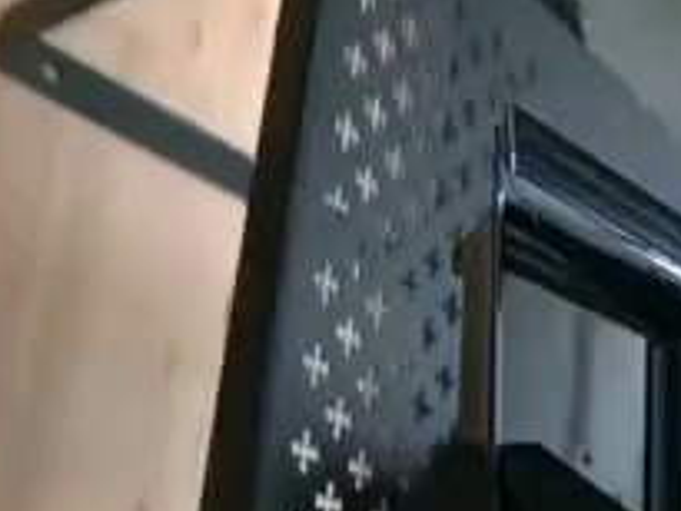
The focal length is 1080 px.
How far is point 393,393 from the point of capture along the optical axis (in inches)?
8.41

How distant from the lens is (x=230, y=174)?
381 mm

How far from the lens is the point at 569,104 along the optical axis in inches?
11.36

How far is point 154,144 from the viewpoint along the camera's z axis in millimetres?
357

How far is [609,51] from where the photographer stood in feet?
7.994

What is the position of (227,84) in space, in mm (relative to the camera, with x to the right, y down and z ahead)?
(-39, -60, 388)

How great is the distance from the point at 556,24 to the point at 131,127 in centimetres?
14.0

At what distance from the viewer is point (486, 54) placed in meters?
0.260

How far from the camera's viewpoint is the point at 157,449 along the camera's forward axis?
0.340 m

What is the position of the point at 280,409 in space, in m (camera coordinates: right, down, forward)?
(-0.010, 0.027, 0.189)

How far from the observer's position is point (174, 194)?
0.362 m

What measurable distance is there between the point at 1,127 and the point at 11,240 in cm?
3.3

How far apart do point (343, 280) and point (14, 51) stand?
0.518 feet

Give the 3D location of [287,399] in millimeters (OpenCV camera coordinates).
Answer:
(-9, 26, 191)

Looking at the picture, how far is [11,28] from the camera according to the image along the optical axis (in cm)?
31.0

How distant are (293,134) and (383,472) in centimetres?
6.7
